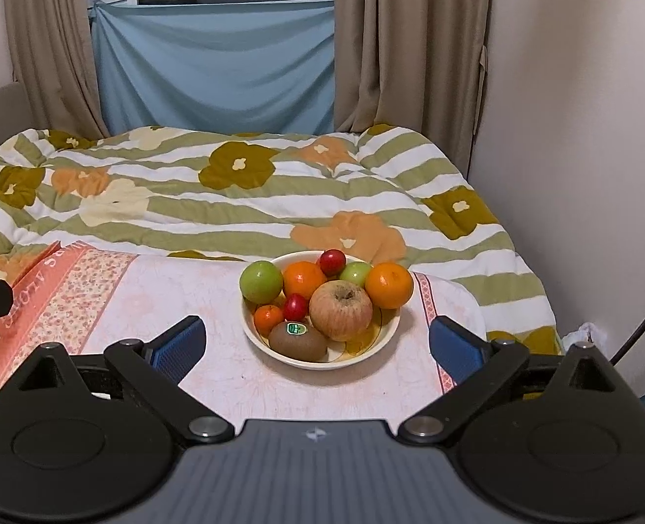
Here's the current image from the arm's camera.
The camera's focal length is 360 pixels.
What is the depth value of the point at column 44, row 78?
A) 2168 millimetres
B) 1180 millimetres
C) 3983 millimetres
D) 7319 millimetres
B)
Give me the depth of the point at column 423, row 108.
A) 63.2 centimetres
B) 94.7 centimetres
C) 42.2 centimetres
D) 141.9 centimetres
D)
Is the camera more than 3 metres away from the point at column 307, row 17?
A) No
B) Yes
A)
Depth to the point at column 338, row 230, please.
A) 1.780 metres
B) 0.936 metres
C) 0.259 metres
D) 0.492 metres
B)
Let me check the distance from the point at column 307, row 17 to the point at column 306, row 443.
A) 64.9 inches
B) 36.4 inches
A)
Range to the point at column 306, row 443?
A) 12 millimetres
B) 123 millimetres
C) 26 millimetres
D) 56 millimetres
D)
